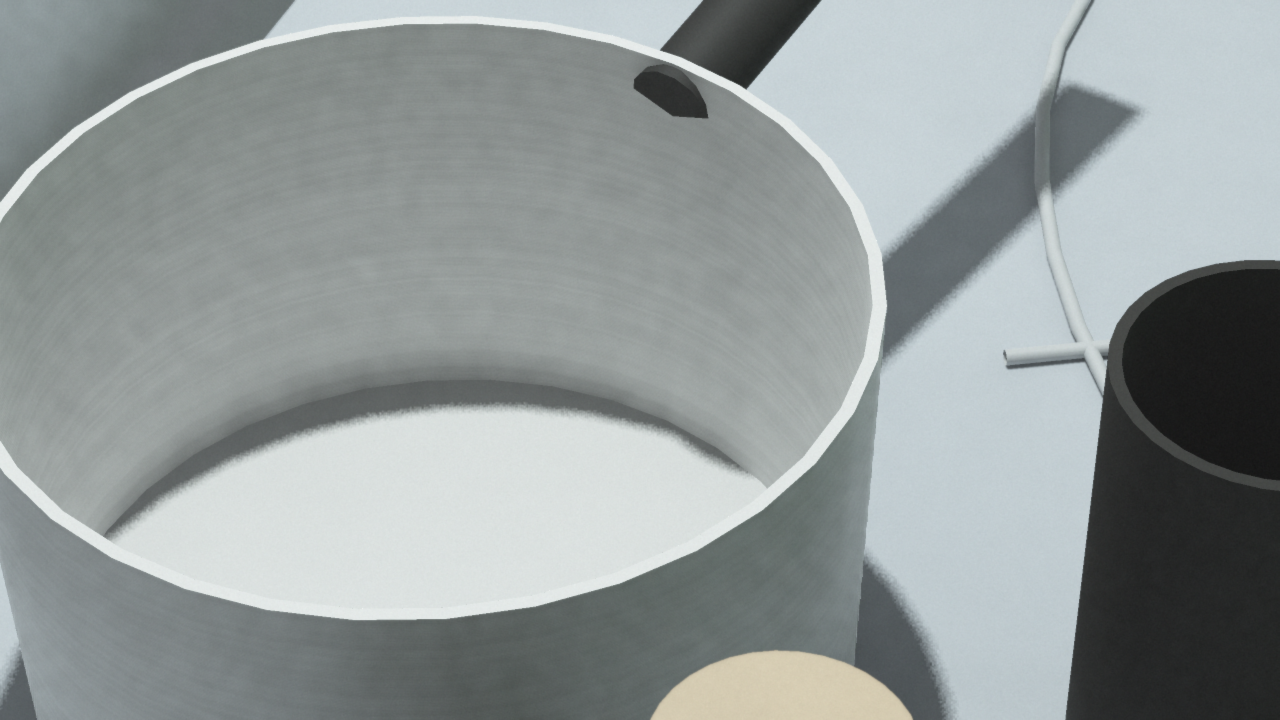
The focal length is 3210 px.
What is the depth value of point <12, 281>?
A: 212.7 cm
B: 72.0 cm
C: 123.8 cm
B
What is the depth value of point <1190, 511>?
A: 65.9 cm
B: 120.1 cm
A
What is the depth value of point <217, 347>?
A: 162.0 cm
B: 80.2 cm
B
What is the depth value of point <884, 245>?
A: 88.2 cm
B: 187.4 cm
A
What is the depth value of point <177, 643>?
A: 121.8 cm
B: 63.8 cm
B
